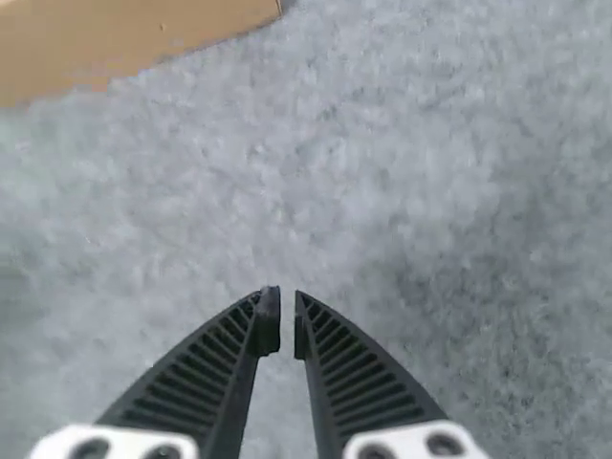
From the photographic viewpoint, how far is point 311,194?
8.73 inches

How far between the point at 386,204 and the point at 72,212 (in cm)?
17.0

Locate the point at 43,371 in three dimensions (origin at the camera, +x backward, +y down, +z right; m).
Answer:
(-0.207, 0.068, -0.130)

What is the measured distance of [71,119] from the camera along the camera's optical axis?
0.261 m

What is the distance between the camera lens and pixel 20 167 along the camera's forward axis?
0.253 m

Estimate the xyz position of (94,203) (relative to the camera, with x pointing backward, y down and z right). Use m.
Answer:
(-0.237, -0.015, -0.121)

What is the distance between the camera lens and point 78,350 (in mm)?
209

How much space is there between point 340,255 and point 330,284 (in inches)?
0.59

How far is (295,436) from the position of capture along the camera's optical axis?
7.24 inches

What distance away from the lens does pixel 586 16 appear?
236mm

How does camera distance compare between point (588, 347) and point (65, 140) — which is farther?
point (65, 140)

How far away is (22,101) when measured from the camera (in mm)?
267

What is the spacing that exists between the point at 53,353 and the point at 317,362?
170 millimetres

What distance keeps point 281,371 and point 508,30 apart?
0.714 ft

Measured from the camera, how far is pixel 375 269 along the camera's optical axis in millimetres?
204

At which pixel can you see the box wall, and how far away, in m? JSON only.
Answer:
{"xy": [116, 38], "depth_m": 0.246}

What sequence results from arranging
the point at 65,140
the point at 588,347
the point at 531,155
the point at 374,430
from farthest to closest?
the point at 65,140 > the point at 531,155 > the point at 588,347 > the point at 374,430

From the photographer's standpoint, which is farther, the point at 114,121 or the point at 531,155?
the point at 114,121
